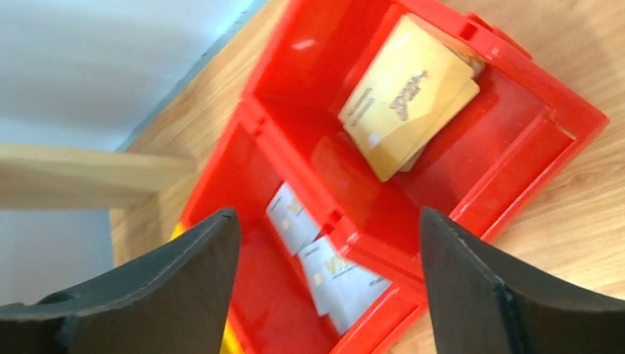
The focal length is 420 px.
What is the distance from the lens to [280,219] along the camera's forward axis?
0.368m

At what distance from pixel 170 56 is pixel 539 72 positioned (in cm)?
43.5

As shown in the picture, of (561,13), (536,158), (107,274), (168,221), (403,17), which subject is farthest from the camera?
(168,221)

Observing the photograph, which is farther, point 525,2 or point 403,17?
point 403,17

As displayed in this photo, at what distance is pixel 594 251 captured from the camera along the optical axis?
209 millimetres

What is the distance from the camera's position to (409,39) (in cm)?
27.5

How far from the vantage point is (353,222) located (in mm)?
222

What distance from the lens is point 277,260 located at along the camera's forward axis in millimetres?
357

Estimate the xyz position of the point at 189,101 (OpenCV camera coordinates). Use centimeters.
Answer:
(-14.8, -9.2, 51.7)

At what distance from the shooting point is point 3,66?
1.514 ft

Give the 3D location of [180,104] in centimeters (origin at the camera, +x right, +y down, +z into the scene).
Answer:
(-16.4, -9.1, 53.3)

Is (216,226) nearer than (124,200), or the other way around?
(216,226)

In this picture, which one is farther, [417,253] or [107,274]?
[417,253]

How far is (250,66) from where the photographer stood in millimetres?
433

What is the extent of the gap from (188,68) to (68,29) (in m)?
0.137

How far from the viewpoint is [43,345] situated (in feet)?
0.169

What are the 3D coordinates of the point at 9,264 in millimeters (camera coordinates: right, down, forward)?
(-433, 125, 617)

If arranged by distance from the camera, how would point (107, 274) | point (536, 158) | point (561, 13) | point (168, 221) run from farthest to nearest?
point (168, 221), point (561, 13), point (536, 158), point (107, 274)

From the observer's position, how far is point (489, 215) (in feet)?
0.695

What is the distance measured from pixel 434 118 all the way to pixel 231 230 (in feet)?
0.540

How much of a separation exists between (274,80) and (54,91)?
0.368 meters

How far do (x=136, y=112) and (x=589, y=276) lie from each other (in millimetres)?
574

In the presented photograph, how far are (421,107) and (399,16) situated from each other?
7.5cm
